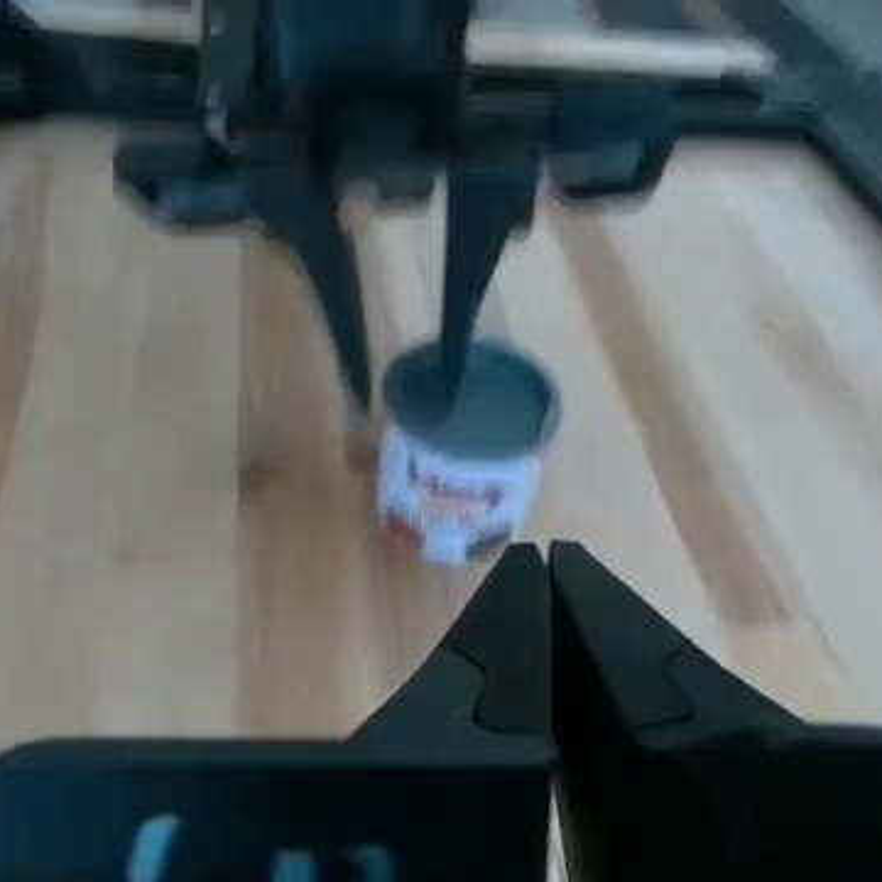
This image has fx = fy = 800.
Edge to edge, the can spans 6cm.
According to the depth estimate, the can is 27cm from the camera.
